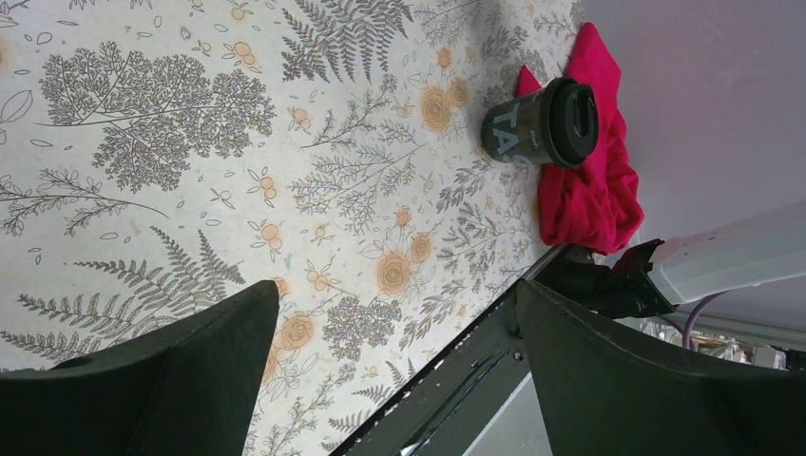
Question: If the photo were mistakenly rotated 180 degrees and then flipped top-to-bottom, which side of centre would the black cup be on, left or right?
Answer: left

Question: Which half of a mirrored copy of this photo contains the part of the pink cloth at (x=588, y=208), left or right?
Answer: left

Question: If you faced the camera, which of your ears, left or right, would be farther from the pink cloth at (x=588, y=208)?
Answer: right

